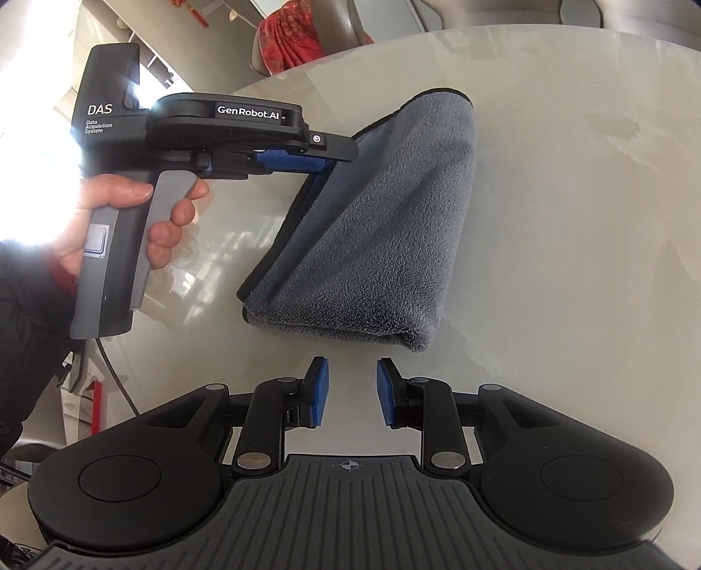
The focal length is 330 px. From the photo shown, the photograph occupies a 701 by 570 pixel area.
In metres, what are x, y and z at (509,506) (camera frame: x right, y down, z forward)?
(0.027, 0.036, 0.042)

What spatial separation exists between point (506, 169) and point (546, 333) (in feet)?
0.389

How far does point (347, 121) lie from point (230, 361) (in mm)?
276

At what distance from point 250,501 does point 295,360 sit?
161 millimetres

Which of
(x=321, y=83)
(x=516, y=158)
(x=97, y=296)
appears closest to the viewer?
(x=97, y=296)

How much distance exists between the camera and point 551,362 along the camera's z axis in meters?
0.132

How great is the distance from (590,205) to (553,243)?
4.0cm

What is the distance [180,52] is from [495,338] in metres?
3.031

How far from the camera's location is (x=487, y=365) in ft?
0.485

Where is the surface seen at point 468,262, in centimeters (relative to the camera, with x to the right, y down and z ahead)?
(6.6, -1.7, 17.9)

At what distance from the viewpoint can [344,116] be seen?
0.341 m

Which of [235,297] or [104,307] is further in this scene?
[235,297]

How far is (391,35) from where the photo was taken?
102.1 centimetres

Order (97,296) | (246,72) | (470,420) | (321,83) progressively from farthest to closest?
1. (246,72)
2. (321,83)
3. (97,296)
4. (470,420)

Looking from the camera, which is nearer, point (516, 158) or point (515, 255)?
point (515, 255)

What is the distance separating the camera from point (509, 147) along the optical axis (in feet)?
0.671

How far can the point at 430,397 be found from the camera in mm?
88

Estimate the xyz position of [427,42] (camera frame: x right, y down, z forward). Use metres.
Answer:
(0.108, -0.357, 0.362)

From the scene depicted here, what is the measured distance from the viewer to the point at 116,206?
5.76 inches

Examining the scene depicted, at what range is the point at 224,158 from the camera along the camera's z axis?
0.180m

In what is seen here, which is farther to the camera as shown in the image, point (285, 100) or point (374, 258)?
point (285, 100)

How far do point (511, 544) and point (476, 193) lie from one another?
204 mm

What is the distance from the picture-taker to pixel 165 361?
0.927 ft
